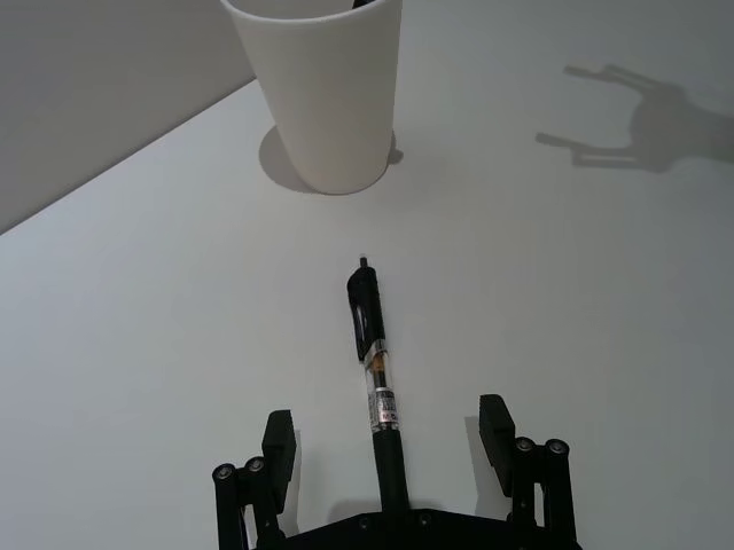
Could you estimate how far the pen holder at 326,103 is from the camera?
0.222 m

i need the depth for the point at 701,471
0.182 m

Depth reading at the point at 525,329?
0.221 m

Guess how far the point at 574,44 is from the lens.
0.381 m

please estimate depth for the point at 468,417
0.198 m

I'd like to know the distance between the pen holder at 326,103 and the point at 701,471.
0.229 m

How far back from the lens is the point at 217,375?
0.216 m

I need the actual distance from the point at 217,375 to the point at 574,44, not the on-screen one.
0.384 m

